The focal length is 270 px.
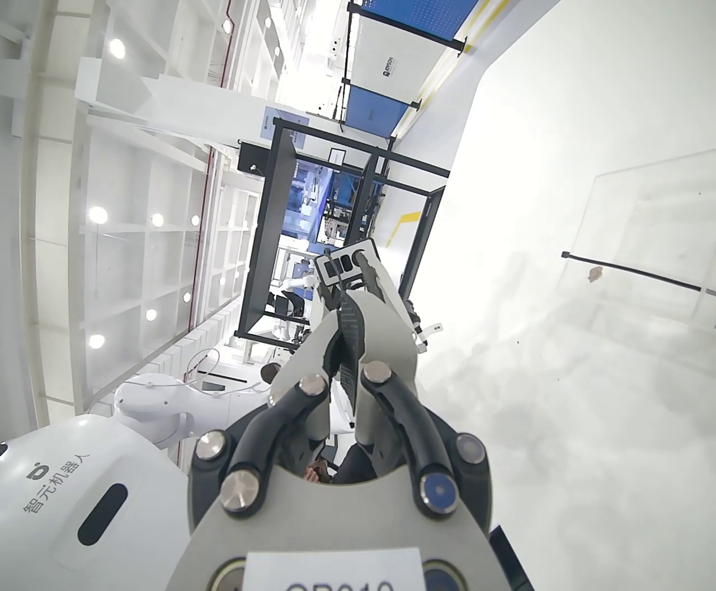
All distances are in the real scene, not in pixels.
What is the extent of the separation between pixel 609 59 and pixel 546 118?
3.32 inches

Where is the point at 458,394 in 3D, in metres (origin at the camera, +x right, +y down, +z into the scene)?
(0.147, 0.152, 0.362)

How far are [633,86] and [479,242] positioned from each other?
0.766 ft

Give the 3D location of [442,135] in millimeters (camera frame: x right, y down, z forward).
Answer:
(696, -1089, 2018)

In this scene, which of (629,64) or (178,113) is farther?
(178,113)

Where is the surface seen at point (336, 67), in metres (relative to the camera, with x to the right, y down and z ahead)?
(-0.199, -3.270, 4.117)

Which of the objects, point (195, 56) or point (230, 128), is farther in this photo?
point (195, 56)

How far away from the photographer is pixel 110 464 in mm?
301

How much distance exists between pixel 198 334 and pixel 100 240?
6.053 ft

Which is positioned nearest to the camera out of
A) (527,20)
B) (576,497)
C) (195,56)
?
(576,497)

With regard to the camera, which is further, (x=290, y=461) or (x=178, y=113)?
(x=178, y=113)

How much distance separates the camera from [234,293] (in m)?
4.851

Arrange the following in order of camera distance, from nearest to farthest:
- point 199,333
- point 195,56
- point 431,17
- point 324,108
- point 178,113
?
point 431,17, point 178,113, point 195,56, point 199,333, point 324,108

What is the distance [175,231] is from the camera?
336.7cm

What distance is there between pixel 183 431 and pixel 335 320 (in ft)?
1.870

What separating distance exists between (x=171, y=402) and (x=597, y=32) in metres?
0.798

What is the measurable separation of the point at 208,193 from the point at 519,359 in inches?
163.62

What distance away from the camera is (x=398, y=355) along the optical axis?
90 mm

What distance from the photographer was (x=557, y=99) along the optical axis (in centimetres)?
31.0

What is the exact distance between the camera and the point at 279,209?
0.984 m

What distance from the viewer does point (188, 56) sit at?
275.4 cm

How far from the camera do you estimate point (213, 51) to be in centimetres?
313.5

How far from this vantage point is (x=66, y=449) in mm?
283
